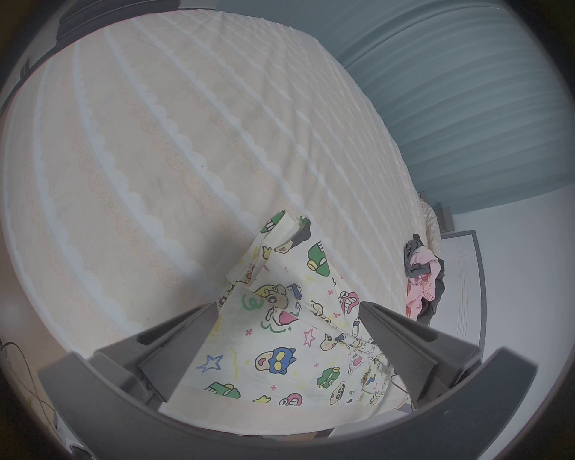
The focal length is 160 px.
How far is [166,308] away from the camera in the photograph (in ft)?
0.342

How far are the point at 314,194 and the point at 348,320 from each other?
226 millimetres

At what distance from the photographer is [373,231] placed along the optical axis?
349mm

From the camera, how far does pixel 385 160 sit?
1.843 feet

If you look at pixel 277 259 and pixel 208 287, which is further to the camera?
pixel 277 259

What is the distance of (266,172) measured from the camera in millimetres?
194

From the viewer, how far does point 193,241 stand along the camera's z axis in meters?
0.131

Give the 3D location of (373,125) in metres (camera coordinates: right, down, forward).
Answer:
(0.413, -0.495, 0.593)

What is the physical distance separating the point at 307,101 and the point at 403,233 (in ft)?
1.864

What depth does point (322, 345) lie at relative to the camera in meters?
0.187

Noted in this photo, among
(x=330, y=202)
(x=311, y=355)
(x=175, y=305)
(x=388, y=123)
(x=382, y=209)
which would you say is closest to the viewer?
(x=175, y=305)

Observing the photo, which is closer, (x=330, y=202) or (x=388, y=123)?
(x=330, y=202)

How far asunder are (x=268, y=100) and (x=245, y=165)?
15.4cm

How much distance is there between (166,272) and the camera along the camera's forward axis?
0.111 m

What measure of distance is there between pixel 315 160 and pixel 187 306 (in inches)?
10.89

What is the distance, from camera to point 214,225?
5.77 inches

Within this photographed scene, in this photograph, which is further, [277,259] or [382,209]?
[382,209]

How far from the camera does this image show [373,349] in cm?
27.9

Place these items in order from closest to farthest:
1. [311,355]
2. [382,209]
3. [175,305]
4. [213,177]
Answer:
[175,305] < [213,177] < [311,355] < [382,209]

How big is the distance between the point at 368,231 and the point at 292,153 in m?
0.244

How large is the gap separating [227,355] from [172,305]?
0.067 metres

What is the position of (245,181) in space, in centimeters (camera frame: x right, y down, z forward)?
(-4.9, -5.7, 17.5)

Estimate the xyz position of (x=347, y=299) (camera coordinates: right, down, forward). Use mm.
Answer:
(105, 120, 245)
